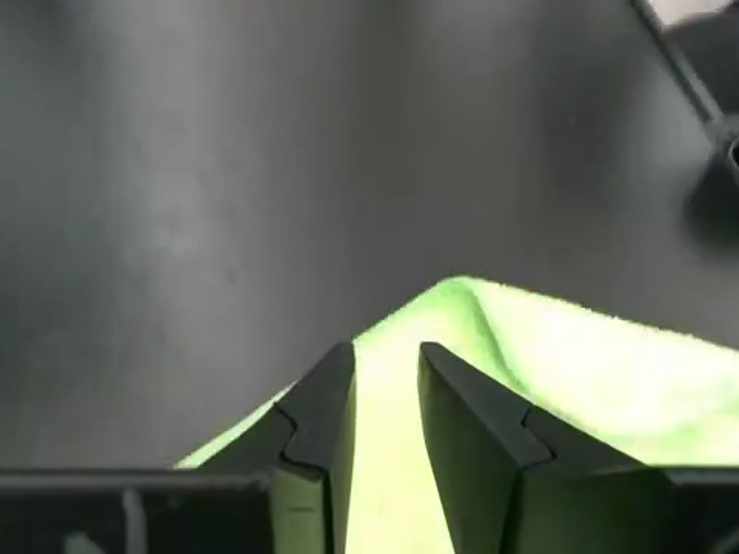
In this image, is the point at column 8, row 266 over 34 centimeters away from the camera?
no
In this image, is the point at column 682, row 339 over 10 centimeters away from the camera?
yes
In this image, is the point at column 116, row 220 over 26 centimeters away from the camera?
no
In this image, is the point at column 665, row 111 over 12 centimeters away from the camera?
yes
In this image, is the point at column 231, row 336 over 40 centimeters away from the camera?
no
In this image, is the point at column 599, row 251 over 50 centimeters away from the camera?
no
